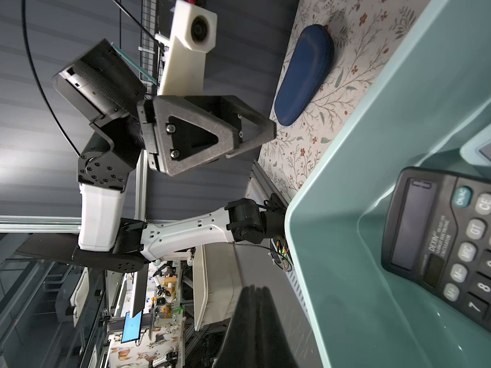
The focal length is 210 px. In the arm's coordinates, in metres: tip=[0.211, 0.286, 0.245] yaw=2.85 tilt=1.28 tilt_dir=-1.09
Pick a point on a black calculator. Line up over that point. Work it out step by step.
Black calculator: pixel (482, 254)
Spot straight below the gripper: (484, 277)
Gap right in the picture ~ 0.004 m
Gap up in the picture ~ 0.017 m
Picture right, in the arm's axes = (cos(yaw), sin(yaw)) = (cos(2.85), sin(2.85)) = (-0.958, 0.287)
Picture up, in the arm's axes = (-sin(yaw), cos(yaw)) = (-0.287, -0.958)
Move = gap right * picture right + gap up * picture up = 0.004 * (-0.958, 0.287) + 0.017 * (-0.287, -0.958) = (-0.009, -0.015) m
Target = tip + move = (0.211, 0.286) + (-0.009, -0.015) = (0.202, 0.271) m
Length of the move = sqrt((-0.009)**2 + (-0.015)**2) = 0.017 m
Lined up before the move (within 0.02 m)? 0.017 < 0.02, so yes
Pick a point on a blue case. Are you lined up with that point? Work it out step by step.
Blue case: pixel (304, 72)
Spot straight below the gripper: (484, 277)
Gap right in the picture ~ -0.192 m
Gap up in the picture ~ 0.351 m
Picture right, in the arm's axes = (cos(yaw), sin(yaw)) = (cos(2.85), sin(2.85)) = (-0.958, 0.287)
Picture up, in the arm's axes = (-sin(yaw), cos(yaw)) = (-0.287, -0.958)
Move = gap right * picture right + gap up * picture up = -0.192 * (-0.958, 0.287) + 0.351 * (-0.287, -0.958) = (0.083, -0.391) m
Target = tip + move = (0.211, 0.286) + (0.083, -0.391) = (0.294, -0.105) m
Length of the move = sqrt(0.083**2 + (-0.391)**2) = 0.400 m
Lined up (within 0.02 m)? 0.400 >= 0.02, so no
